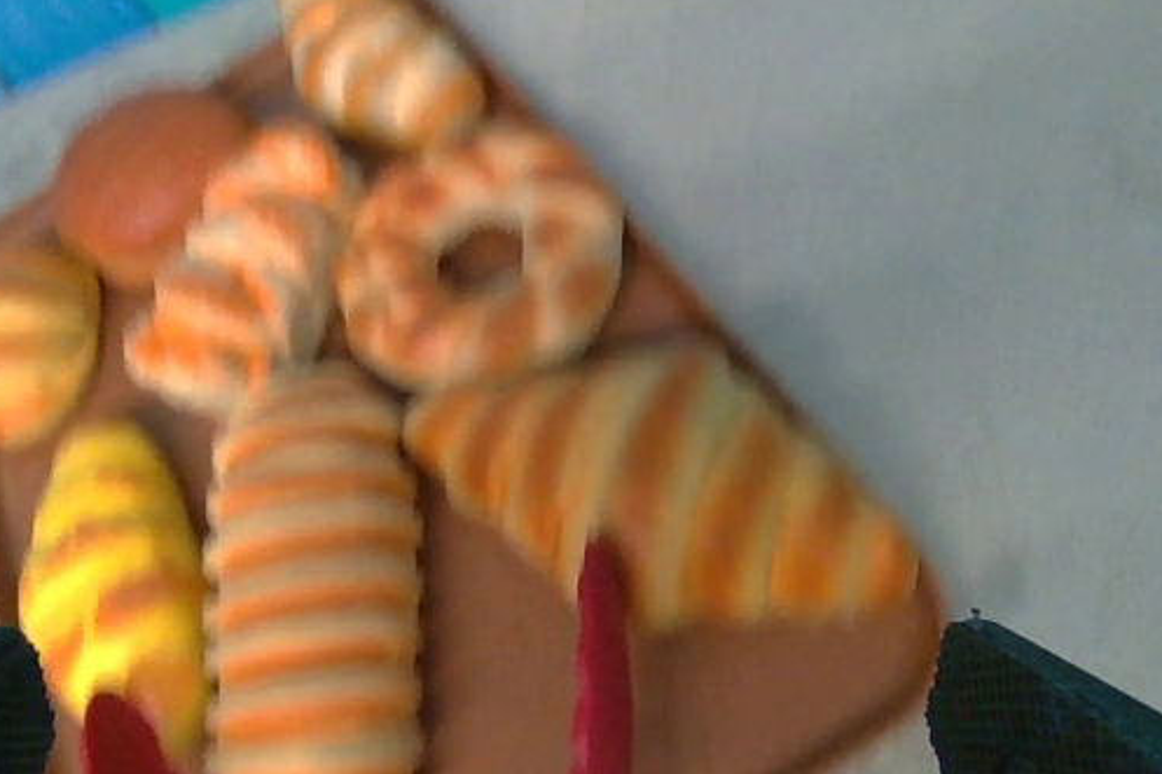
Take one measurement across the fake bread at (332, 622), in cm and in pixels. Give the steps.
Physical size ≈ 6.3 cm
Opposite edges: (209, 622), (419, 622)
Apparent size = 419 − 209 = 210 px
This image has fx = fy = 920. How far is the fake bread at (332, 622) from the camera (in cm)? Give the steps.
Distance = focal length × physical size / apparent size = 920 × 6.3 / 210 = 27.6 cm
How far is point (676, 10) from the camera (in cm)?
37.9
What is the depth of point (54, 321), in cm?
36.5
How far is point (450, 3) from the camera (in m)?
0.42
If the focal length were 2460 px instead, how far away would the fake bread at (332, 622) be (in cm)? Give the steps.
Distance = focal length × physical size / apparent size = 2460 × 6.3 / 210 = 73.8 cm
